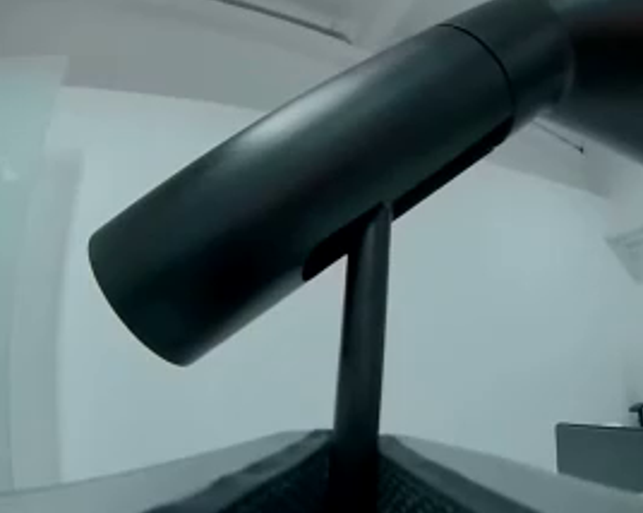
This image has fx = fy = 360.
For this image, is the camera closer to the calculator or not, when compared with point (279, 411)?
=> Not in frame.
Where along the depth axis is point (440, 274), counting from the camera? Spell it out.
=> Six feet.
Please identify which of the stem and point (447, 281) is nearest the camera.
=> The stem.
